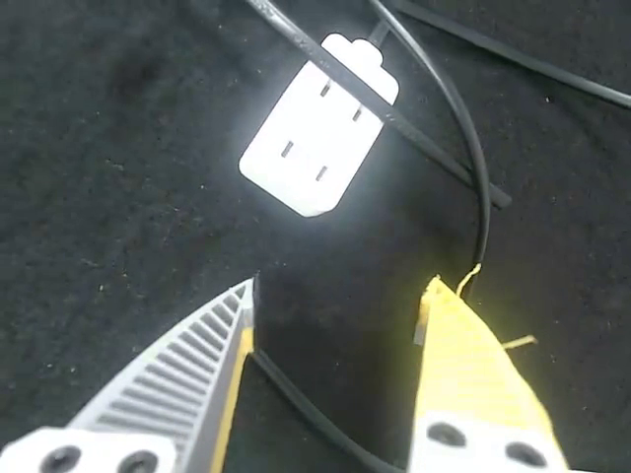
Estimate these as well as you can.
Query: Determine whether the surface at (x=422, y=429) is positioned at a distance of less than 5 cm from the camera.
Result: no
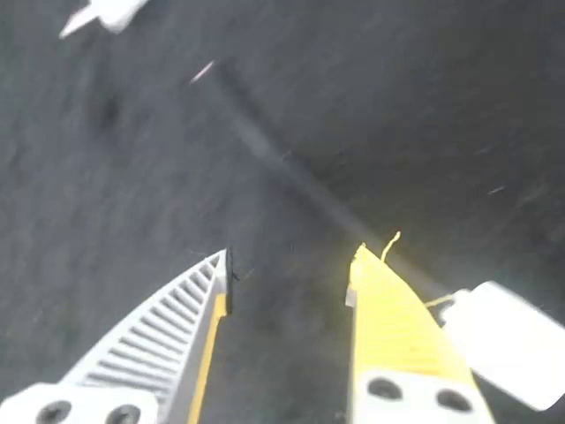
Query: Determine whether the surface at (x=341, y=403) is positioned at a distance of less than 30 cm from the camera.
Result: yes
